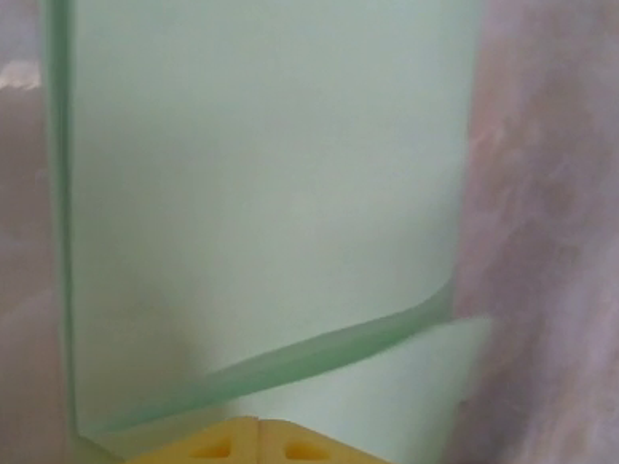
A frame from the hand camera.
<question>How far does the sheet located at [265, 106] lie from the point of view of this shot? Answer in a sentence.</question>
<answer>The distance between the lens and the sheet located at [265, 106] is 3.8 inches.</answer>
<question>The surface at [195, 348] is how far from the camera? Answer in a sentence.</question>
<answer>The distance from the camera to the surface at [195, 348] comes out to 3.7 inches.</answer>
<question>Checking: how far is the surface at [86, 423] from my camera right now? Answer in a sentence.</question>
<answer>In camera coordinates, the surface at [86, 423] has a depth of 3.3 inches.</answer>
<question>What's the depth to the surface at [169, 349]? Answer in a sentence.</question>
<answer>The photo places the surface at [169, 349] at a depth of 3.6 inches.</answer>
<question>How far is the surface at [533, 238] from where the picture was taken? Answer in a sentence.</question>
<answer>The distance from the camera to the surface at [533, 238] comes out to 7.2 inches.</answer>
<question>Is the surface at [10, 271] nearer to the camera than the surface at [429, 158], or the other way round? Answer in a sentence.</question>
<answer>Between the surface at [429, 158] and the surface at [10, 271], the one that comes first in depth is the surface at [10, 271].</answer>
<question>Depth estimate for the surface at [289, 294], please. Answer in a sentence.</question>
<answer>The distance from the camera to the surface at [289, 294] comes out to 4.3 inches.</answer>
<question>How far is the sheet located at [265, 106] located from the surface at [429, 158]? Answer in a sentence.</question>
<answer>The direct distance between the sheet located at [265, 106] and the surface at [429, 158] works out to 1.9 inches.</answer>
